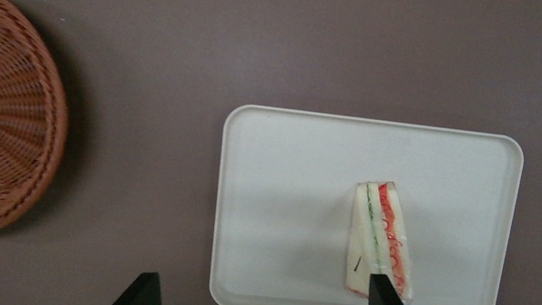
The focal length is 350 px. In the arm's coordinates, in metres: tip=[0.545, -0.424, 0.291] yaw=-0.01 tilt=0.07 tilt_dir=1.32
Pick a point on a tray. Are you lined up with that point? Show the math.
Tray: at (274, 206)
Where the gripper would land: (279, 185)
Error right in the image ≈ -0.006 m
Error up in the image ≈ -0.026 m
Image right, in the arm's axes = (cos(yaw), sin(yaw)) = (cos(-0.01), sin(-0.01)) = (1.000, -0.010)
Image up, in the arm's axes = (-sin(yaw), cos(yaw)) = (0.010, 1.000)
Move = error right * image right + error up * image up = -0.006 * (1.000, -0.010) + (-0.026) * (0.010, 1.000) = (-0.006, -0.026) m
New position = tip + move = (0.545, -0.424) + (-0.006, -0.026) = (0.539, -0.450) m
Distance to move = sqrt((-0.006)^2 + (-0.026)^2) = 0.027 m
Lined up (within 0.02 m)? 0.027 >= 0.02, so no
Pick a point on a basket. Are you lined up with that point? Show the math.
Basket: at (23, 116)
Where the gripper would land: (279, 185)
Error right in the image ≈ -0.302 m
Error up in the image ≈ 0.091 m
Image right, in the arm's axes = (cos(yaw), sin(yaw)) = (cos(-0.01), sin(-0.01)) = (1.000, -0.010)
Image up, in the arm's axes = (-sin(yaw), cos(yaw)) = (0.010, 1.000)
Move = error right * image right + error up * image up = -0.302 * (1.000, -0.010) + 0.091 * (0.010, 1.000) = (-0.301, 0.094) m
New position = tip + move = (0.545, -0.424) + (-0.301, 0.094) = (0.244, -0.330) m
Distance to move = sqrt((-0.301)^2 + 0.094^2) = 0.315 m
Lined up (within 0.02 m)? 0.315 >= 0.02, so no
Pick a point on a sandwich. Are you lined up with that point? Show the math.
Sandwich: at (382, 243)
Where the gripper would land: (279, 185)
Error right in the image ≈ 0.115 m
Error up in the image ≈ -0.057 m
Image right, in the arm's axes = (cos(yaw), sin(yaw)) = (cos(-0.01), sin(-0.01)) = (1.000, -0.010)
Image up, in the arm's axes = (-sin(yaw), cos(yaw)) = (0.010, 1.000)
Move = error right * image right + error up * image up = 0.115 * (1.000, -0.010) + (-0.057) * (0.010, 1.000) = (0.114, -0.058) m
New position = tip + move = (0.545, -0.424) + (0.114, -0.058) = (0.659, -0.482) m
Distance to move = sqrt(0.114^2 + (-0.058)^2) = 0.128 m
Lined up (within 0.02 m)? 0.128 >= 0.02, so no
